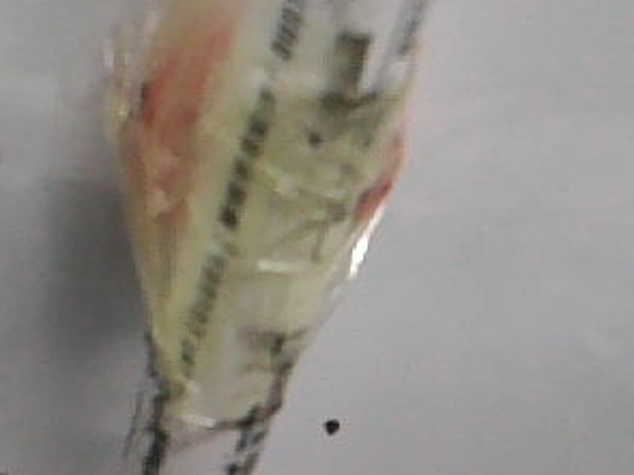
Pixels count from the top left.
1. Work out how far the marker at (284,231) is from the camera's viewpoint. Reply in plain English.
0.094 meters.
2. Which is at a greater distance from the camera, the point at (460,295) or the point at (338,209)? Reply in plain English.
The point at (460,295) lies farther out.
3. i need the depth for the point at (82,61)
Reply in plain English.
The point at (82,61) sits about 0.106 meters away.
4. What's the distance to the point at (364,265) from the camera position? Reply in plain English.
About 0.130 meters.
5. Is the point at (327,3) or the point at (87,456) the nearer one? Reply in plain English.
The closer one is the point at (327,3).
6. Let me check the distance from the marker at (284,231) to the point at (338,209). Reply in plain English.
They're about 0.005 meters apart.
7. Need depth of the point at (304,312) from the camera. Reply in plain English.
Roughly 0.100 meters.
